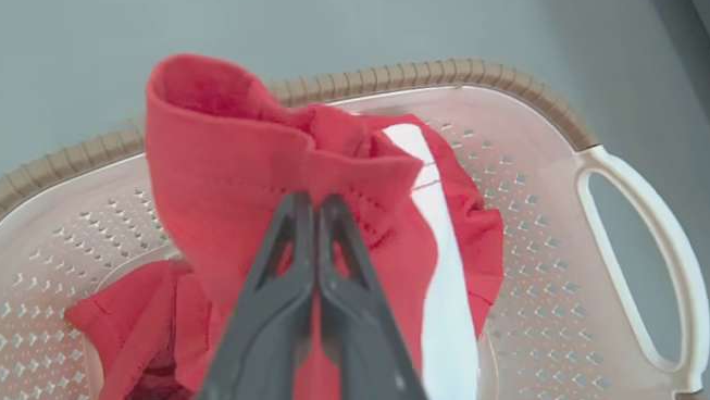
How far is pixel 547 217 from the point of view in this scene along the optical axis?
0.30 m

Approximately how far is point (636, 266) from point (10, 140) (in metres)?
0.48

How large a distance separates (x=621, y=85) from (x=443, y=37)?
0.558 ft

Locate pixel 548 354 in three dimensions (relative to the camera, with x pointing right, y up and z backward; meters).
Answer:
(0.113, -0.091, -0.319)

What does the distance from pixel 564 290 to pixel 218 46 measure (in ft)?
0.92

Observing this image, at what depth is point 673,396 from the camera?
252 millimetres

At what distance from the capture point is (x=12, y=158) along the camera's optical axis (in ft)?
1.06

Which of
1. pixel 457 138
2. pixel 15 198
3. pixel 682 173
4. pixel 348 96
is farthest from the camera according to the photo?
pixel 682 173

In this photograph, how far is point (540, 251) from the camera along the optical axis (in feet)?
1.03

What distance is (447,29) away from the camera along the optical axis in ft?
1.44

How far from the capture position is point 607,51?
483mm

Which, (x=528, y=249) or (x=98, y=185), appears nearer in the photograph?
(x=98, y=185)

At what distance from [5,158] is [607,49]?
48.8cm

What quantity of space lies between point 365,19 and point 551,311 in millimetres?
255

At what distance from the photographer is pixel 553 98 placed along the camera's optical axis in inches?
10.70

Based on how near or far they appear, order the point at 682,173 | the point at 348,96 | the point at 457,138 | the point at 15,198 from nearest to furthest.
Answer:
the point at 15,198
the point at 348,96
the point at 457,138
the point at 682,173

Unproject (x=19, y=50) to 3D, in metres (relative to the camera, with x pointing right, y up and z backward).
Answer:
(-0.227, 0.102, -0.336)

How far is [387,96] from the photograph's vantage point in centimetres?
26.1

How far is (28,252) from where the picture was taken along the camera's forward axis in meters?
0.20

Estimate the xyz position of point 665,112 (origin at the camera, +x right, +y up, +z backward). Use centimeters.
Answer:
(27.5, 7.8, -48.8)

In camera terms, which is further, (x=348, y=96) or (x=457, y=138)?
(x=457, y=138)

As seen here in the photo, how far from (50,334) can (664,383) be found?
0.948 ft

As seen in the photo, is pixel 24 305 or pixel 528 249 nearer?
pixel 24 305
